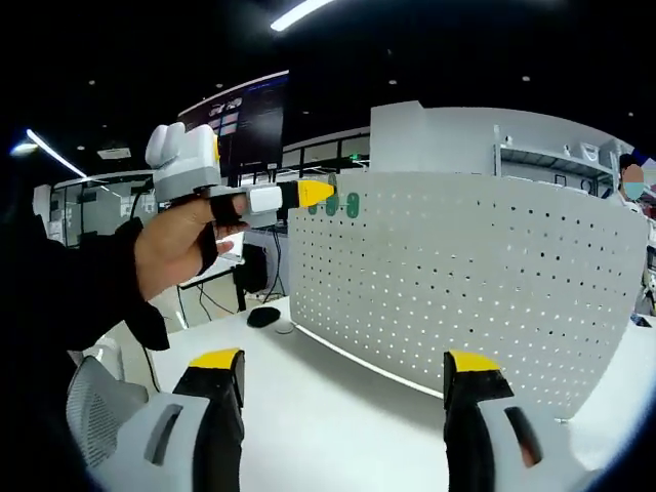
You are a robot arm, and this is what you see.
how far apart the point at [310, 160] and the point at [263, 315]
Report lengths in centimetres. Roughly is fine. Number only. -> 448
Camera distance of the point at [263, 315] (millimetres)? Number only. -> 566
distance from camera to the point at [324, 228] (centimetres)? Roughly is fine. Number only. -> 43
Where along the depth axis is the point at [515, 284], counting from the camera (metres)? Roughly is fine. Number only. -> 0.22
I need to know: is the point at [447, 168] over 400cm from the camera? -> no
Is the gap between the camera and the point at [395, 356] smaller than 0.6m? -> yes
